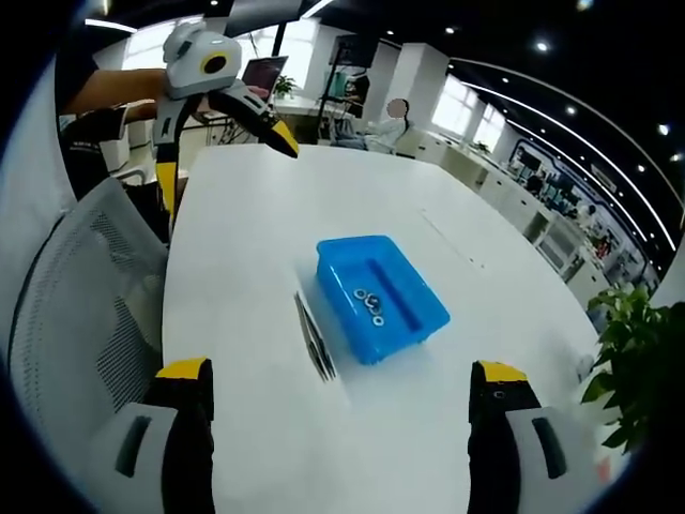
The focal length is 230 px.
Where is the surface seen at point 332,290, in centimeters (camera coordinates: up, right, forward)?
(-3.7, -1.6, 28.8)

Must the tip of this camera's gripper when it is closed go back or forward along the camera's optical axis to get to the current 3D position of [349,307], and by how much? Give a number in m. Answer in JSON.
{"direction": "forward", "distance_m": 0.126}

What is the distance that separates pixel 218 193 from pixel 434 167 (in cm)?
104.8

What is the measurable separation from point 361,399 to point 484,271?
418 millimetres

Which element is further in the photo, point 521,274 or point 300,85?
point 300,85

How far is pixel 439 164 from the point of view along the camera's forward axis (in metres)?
2.802

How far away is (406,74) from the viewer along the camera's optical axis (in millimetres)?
3007

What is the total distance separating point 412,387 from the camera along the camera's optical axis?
23.8 cm

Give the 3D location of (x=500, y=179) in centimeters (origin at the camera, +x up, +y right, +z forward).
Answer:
(92.2, 173.2, 197.6)

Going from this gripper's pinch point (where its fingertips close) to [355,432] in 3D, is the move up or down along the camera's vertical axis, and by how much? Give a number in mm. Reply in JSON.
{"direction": "down", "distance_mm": 114}

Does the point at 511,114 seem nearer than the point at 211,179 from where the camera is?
No

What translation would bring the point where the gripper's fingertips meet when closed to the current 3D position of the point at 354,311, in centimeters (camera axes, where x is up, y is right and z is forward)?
(0.8, 0.6, 11.7)

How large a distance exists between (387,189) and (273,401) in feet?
2.005

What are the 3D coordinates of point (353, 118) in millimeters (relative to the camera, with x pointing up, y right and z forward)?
(1647, 98, 2228)

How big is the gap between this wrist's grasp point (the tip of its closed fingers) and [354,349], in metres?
0.137

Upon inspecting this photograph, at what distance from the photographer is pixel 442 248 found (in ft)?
1.570

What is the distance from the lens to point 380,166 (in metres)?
0.800

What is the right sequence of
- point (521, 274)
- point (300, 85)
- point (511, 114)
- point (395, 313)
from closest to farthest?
point (395, 313) < point (521, 274) < point (300, 85) < point (511, 114)

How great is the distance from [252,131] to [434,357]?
0.370 meters

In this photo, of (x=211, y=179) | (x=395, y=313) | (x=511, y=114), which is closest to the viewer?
(x=395, y=313)

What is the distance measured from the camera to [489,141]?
4425 mm

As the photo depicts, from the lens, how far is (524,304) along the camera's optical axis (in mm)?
419

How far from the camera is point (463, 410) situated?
8.63 inches

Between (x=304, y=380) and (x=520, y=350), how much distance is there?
393 millimetres

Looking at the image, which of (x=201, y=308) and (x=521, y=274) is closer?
(x=201, y=308)

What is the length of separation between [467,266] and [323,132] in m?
2.325

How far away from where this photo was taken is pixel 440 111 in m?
3.756
